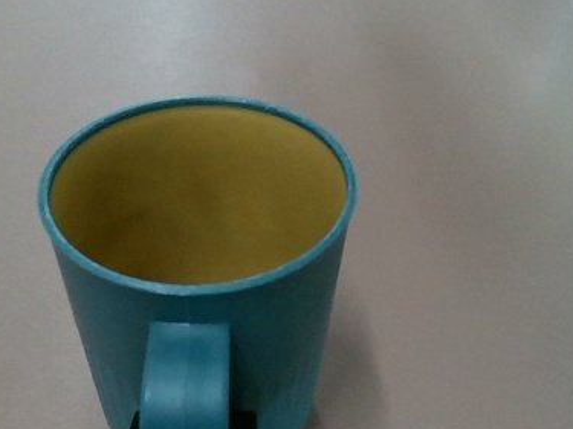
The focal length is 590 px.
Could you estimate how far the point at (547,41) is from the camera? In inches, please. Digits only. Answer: 20.0
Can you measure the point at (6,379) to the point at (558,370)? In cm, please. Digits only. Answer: 21.4
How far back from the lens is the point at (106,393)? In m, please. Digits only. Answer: 0.167
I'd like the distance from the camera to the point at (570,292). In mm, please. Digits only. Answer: 279
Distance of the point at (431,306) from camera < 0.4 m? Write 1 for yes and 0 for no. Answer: 1
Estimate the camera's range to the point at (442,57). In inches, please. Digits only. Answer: 18.4
